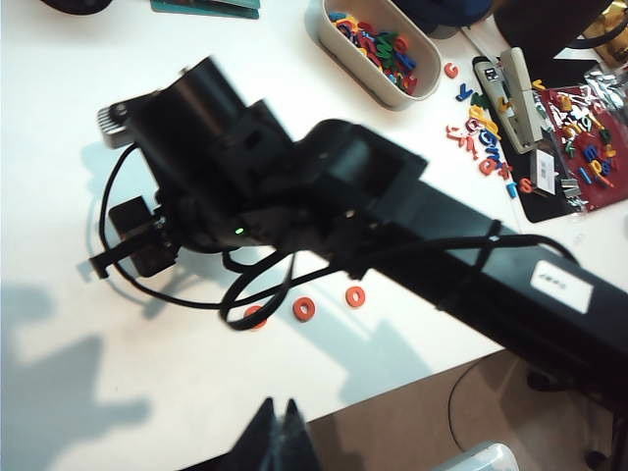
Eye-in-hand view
Need to know how much deeper the spot at <391, 409> is than the spot at <106, 71>. Measure in mm. Digits only.

955

Please determine whether the spot at <143, 228> is closer to the camera than the spot at <52, 223>.

yes

Which one is closer to the lens, the spot at <330, 18> or the spot at <286, 438>, in this image?

spot at <286, 438>

I want to know how far the spot at <137, 366> is from the camera. Measure in mm. Digits only.

404

Give an estimate of the distance between the spot at <391, 409> and the spot at <143, 228>. Measure in mm. Digits only.

1257

